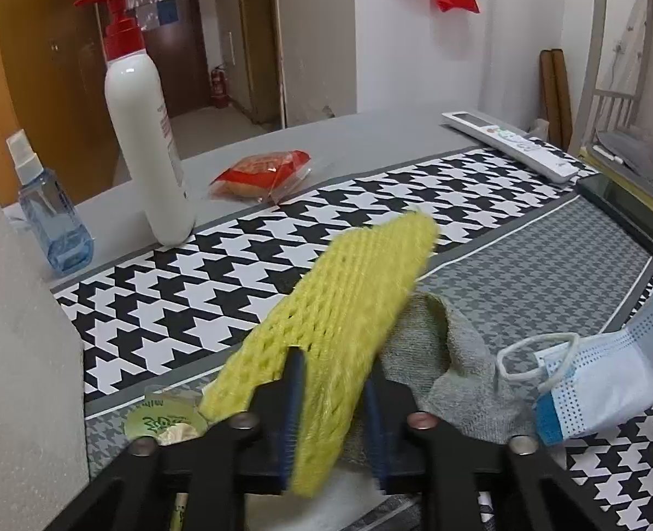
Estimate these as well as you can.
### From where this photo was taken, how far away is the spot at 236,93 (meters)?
2.838 m

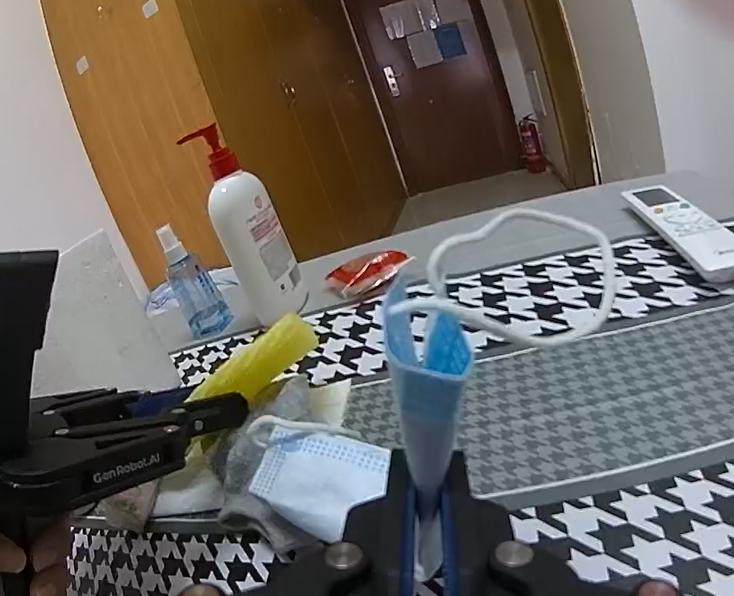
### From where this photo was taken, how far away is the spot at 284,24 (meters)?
2.086 m

